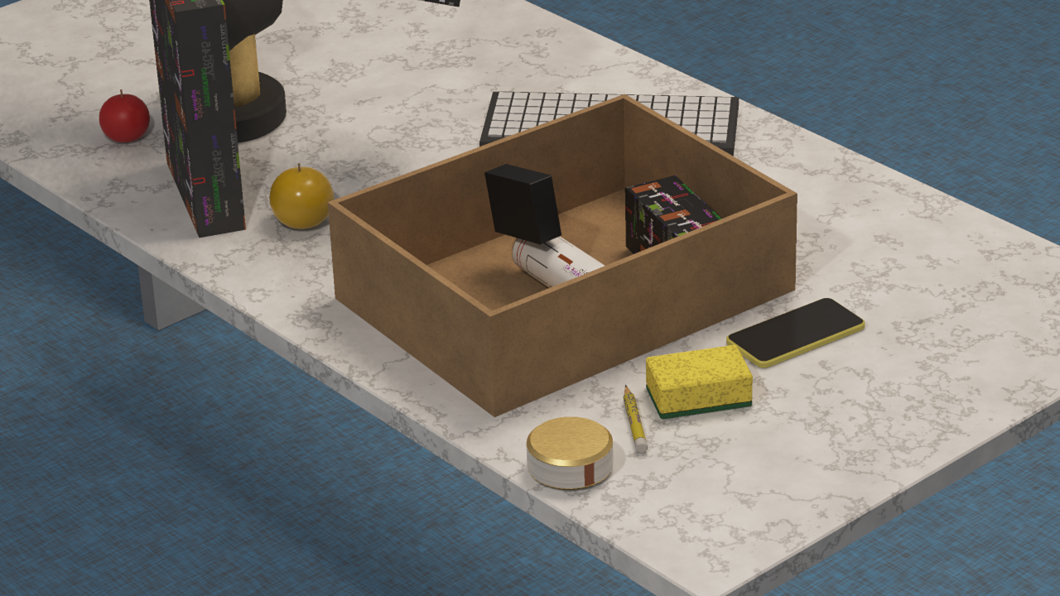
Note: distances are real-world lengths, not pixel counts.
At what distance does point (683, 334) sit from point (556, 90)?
59.7 centimetres

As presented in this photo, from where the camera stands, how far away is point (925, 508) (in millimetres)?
4245

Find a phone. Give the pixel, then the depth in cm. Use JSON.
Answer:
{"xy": [796, 332], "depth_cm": 299.3}

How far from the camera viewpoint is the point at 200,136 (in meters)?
3.156

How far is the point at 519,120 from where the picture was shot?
11.174 feet

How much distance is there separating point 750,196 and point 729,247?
10.9cm

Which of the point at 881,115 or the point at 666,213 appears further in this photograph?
the point at 881,115

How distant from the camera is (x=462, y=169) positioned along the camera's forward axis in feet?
10.237

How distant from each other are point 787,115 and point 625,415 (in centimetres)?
253.3

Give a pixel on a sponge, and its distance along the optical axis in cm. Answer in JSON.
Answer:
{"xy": [699, 382], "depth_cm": 286.1}

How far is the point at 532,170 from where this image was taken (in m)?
3.063

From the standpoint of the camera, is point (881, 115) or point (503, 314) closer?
point (503, 314)

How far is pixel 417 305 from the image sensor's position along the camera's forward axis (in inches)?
115.88

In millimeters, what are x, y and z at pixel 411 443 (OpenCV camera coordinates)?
(-184, 227, 4436)

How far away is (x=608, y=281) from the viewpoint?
290.4 centimetres

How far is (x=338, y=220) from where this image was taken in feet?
9.936

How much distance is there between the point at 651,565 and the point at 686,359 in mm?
305

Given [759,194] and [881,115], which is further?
[881,115]

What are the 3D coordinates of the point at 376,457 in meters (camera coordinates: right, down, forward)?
(-0.238, 0.247, 4.405)
